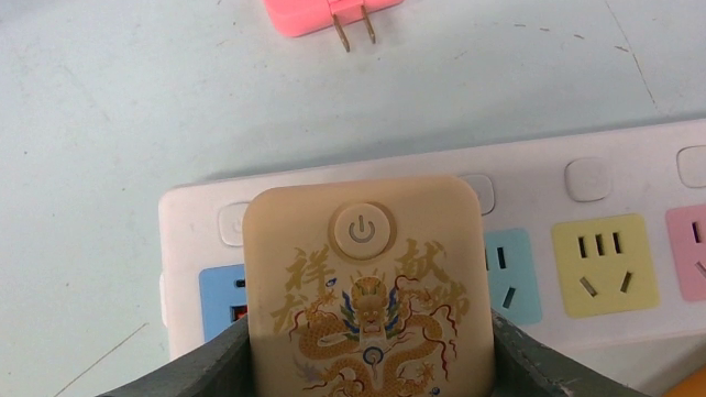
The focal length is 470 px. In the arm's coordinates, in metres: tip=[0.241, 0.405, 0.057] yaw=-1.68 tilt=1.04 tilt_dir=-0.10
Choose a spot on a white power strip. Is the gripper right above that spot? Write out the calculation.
White power strip: pixel (654, 269)
Spot straight below the gripper: (373, 314)
Gap right in the image: about 0.099 m
Gap up in the image: about 0.017 m
Image right, in the arm's axes = (cos(yaw), sin(yaw)) = (cos(-1.68), sin(-1.68)) = (-0.109, -0.994)
Image up, in the arm's axes = (-sin(yaw), cos(yaw)) = (0.994, -0.109)
Move = gap right * image right + gap up * image up = 0.099 * (-0.109, -0.994) + 0.017 * (0.994, -0.109) = (0.006, -0.100) m
New position = tip + move = (0.241, 0.405) + (0.006, -0.100) = (0.247, 0.305) m
Distance to move = sqrt(0.006^2 + (-0.100)^2) = 0.100 m
Lined up (within 0.02 m)? 0.100 >= 0.02, so no
